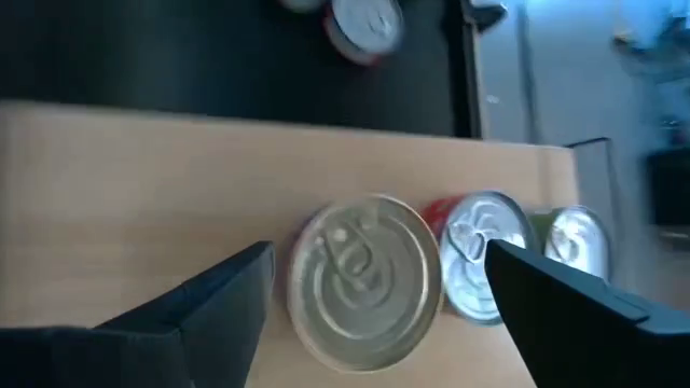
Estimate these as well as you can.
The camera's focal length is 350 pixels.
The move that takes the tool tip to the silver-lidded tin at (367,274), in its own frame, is 0 centimetres to the left, 4 centimetres down and 6 centimetres forward.
